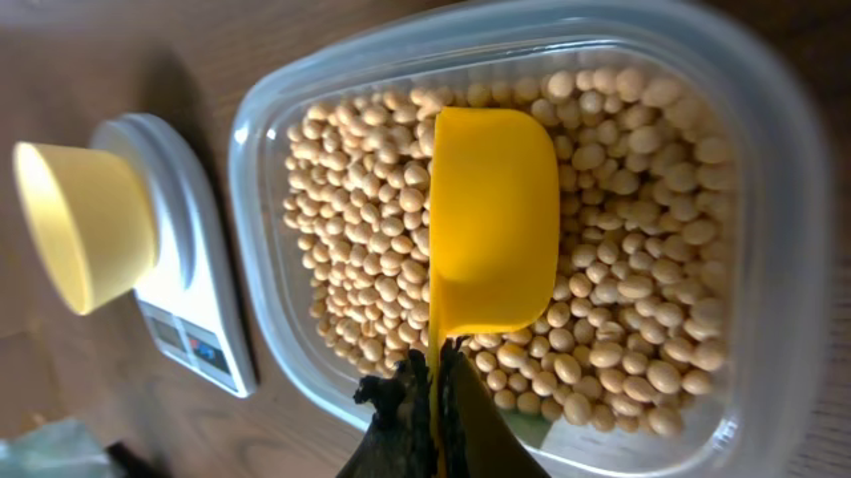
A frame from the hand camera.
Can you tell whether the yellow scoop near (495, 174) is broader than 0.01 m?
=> Yes.
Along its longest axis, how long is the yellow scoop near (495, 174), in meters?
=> The object referred to as the yellow scoop near (495, 174) is roughly 0.054 m long.
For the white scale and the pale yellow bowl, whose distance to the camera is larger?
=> Between the white scale and the pale yellow bowl, the greater distance from the camera belongs to the white scale.
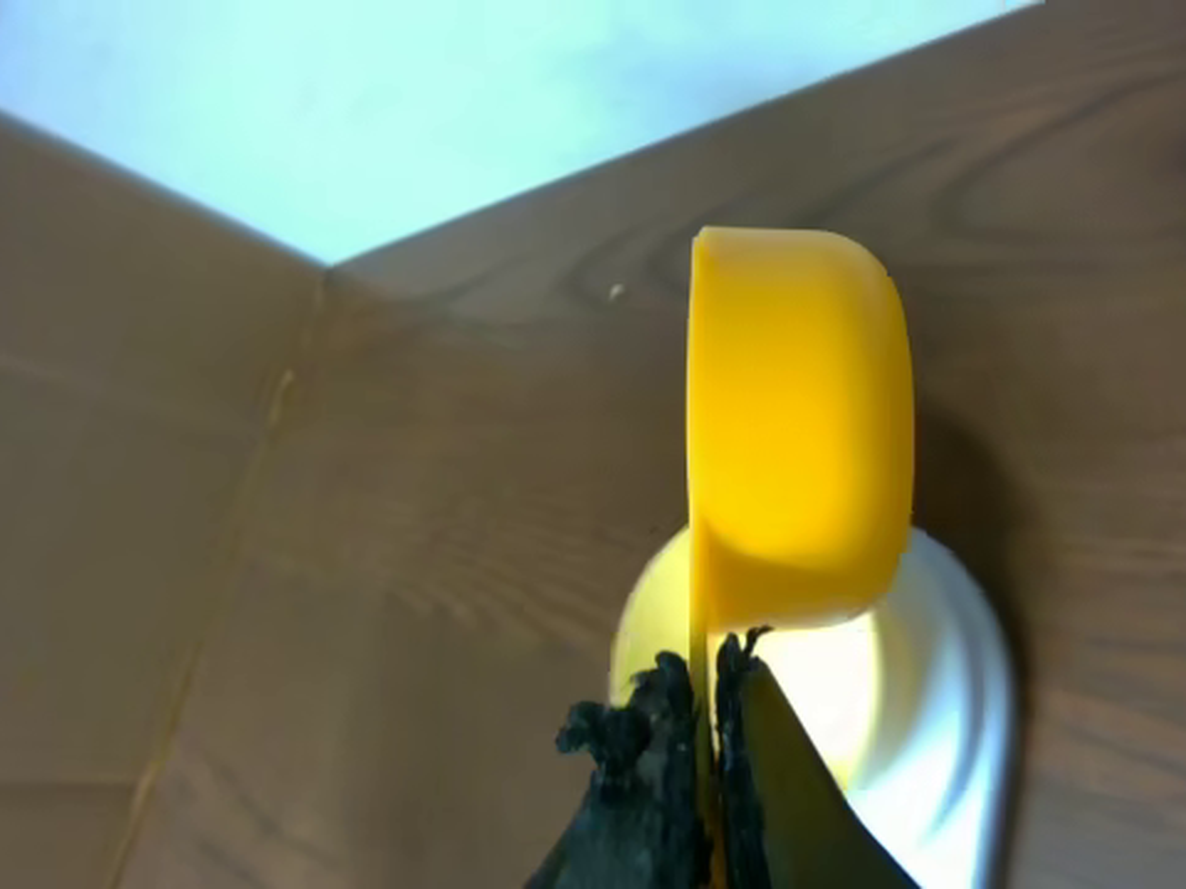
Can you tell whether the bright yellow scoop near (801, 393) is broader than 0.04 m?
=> No.
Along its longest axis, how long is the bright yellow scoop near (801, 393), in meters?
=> The object referred to as the bright yellow scoop near (801, 393) is roughly 0.054 m long.
